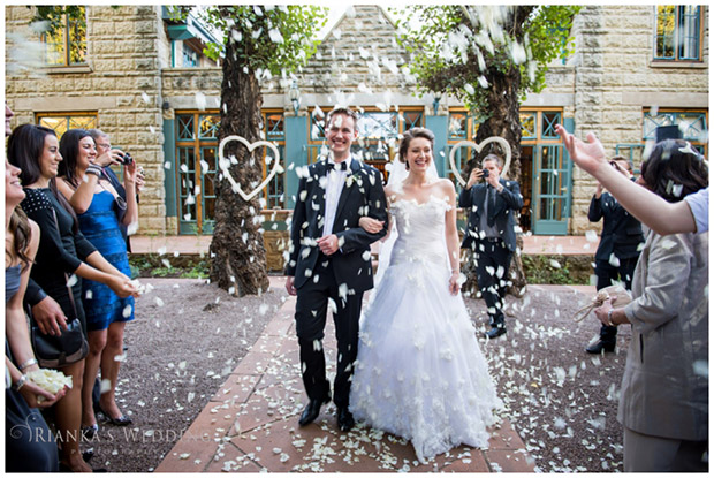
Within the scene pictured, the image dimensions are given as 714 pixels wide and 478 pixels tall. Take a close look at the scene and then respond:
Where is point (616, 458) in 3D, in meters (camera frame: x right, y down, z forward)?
(1.56, 1.32, 2.79)

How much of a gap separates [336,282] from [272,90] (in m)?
11.1

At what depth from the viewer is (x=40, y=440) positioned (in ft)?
5.95

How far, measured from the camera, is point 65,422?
2496mm

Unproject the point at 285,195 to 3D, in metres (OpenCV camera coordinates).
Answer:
(-2.04, -1.24, 13.20)

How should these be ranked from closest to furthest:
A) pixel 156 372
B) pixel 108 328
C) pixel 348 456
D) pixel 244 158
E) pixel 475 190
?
pixel 348 456 < pixel 108 328 < pixel 156 372 < pixel 475 190 < pixel 244 158

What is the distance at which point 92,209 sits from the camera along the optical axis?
308 cm

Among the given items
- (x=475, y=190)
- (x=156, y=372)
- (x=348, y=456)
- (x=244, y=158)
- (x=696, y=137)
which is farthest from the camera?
(x=696, y=137)

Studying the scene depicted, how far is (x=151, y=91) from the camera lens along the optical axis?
13.0 m

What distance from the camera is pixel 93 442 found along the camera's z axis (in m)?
2.91

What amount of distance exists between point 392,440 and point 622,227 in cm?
324

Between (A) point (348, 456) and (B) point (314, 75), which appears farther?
(B) point (314, 75)

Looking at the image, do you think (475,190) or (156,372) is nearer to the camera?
(156,372)

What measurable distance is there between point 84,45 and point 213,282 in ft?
32.6

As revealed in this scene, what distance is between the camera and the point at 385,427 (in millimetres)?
2947

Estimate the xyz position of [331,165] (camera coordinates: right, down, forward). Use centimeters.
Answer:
(-18, -50, 319)

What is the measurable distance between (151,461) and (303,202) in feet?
6.03

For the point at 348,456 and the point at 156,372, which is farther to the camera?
the point at 156,372

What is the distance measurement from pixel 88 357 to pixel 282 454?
4.65 feet

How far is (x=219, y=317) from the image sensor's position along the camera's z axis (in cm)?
602

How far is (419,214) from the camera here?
3.27 metres

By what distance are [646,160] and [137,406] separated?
3598 millimetres

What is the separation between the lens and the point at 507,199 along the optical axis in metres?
5.17
